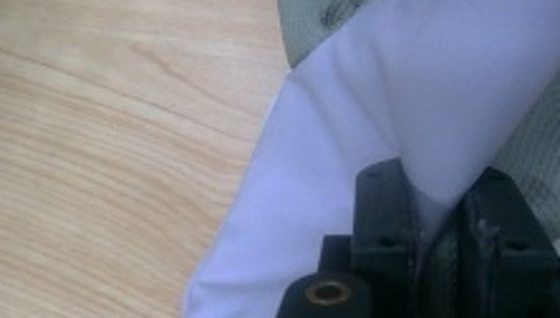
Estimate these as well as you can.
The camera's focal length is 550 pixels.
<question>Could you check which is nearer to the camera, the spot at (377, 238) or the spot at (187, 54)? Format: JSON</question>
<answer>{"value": "spot at (377, 238)"}</answer>
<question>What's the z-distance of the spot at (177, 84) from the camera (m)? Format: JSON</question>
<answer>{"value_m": 0.178}</answer>
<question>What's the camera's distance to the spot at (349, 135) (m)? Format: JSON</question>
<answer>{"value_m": 0.125}</answer>
